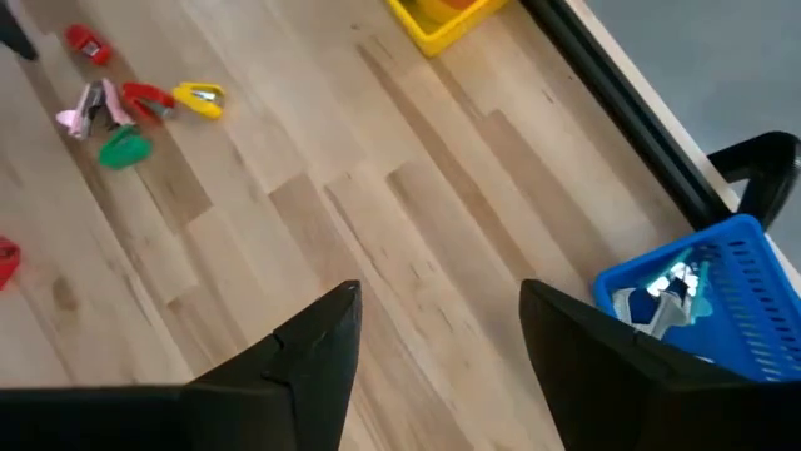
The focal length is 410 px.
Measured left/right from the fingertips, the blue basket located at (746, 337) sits 243 millimetres to the right.
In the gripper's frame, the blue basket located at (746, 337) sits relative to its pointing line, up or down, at 129 millimetres down.
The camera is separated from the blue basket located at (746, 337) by 301 millimetres.
